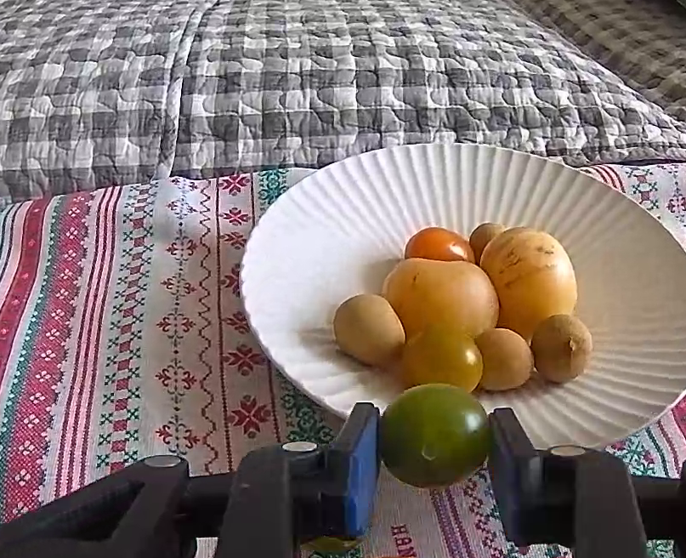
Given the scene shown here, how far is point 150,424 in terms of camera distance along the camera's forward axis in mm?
246

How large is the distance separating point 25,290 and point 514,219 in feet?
0.883

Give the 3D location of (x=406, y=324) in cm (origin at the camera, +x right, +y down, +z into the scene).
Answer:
(2.5, 1.8, 25.1)

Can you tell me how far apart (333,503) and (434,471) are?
44 mm

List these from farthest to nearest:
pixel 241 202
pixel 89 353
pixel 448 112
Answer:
pixel 448 112 > pixel 241 202 > pixel 89 353

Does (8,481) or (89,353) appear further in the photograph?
(89,353)

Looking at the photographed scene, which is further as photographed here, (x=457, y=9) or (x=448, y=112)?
(x=457, y=9)

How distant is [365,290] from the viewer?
0.983 ft

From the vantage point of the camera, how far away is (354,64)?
41.1 centimetres

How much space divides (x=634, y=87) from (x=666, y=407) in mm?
385

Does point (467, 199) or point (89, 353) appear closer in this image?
point (89, 353)

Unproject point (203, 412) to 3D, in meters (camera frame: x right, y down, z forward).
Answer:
(-0.059, 0.056, 0.258)

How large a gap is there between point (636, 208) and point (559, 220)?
0.042 metres

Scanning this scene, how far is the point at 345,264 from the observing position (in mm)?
303

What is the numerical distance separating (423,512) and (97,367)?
0.516 feet

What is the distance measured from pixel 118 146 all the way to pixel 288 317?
0.188 m

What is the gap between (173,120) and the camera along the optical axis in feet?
1.232

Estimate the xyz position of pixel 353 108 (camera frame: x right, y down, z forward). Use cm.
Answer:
(0.5, -10.8, 39.4)

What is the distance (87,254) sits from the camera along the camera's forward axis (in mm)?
331

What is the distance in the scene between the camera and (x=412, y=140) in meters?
0.393

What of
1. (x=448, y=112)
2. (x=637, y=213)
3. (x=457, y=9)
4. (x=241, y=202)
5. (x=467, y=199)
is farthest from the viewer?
(x=457, y=9)

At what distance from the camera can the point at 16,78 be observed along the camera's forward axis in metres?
0.382

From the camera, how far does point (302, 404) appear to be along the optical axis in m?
0.256
